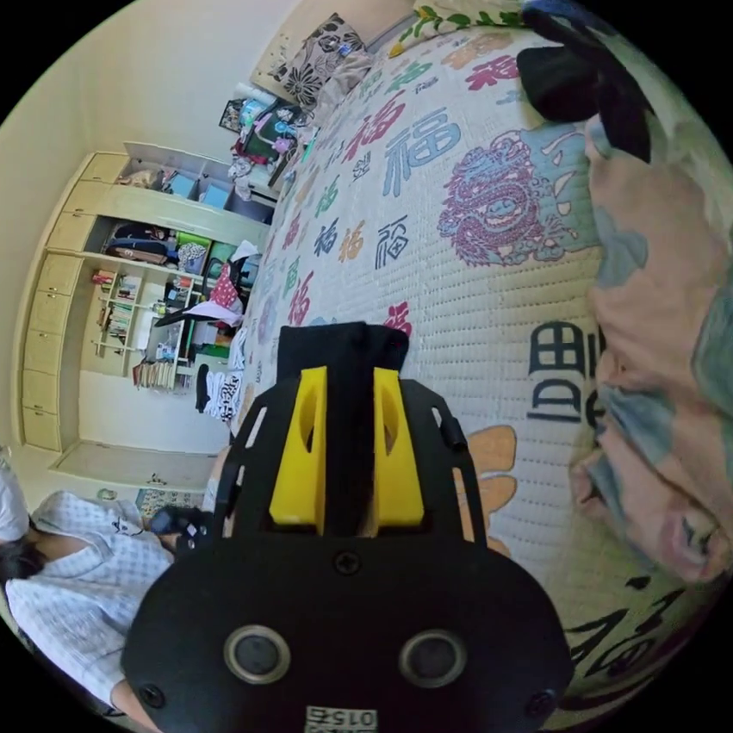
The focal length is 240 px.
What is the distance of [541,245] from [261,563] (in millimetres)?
229

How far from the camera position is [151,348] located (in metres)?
2.07

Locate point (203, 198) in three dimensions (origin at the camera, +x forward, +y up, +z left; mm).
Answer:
(2044, 1996, 1863)

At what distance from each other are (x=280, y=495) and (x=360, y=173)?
1.681 ft

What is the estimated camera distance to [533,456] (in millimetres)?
130

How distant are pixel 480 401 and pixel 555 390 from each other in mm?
55

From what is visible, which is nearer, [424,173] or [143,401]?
[424,173]

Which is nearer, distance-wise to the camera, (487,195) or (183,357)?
(487,195)

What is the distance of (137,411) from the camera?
80.40 inches

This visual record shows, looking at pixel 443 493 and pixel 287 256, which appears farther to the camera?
pixel 287 256

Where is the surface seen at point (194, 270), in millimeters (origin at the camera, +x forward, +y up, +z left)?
(2049, 1040, 1798)

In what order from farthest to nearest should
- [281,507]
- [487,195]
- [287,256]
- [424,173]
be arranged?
[287,256]
[424,173]
[487,195]
[281,507]

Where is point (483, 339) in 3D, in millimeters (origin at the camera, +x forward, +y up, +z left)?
(172, 21, -89)

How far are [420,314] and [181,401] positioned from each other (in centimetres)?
320.5

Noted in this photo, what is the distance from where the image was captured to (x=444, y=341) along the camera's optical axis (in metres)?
0.20

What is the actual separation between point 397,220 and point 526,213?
0.530 ft

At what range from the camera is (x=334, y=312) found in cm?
35.1

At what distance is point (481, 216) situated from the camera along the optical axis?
18.3 centimetres

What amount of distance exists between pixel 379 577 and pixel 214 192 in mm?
3468

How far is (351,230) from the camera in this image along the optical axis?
35.6cm

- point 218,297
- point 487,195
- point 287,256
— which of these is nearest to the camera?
point 487,195

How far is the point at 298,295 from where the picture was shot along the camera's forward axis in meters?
0.48

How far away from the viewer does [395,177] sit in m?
0.29
